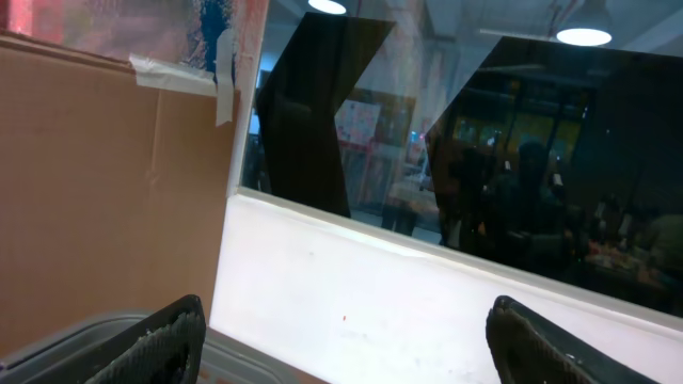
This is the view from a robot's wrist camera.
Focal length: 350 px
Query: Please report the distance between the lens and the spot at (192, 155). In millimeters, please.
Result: About 699 millimeters.
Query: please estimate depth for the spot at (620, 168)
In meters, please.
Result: The spot at (620, 168) sits about 0.614 meters away.
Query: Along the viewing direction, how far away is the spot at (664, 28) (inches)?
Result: The camera is 22.8 inches from the spot at (664, 28).
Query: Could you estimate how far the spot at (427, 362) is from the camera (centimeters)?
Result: Roughly 71.3 centimeters from the viewpoint.
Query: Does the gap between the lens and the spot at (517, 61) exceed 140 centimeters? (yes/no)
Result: no
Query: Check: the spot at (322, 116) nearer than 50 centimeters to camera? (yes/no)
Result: no
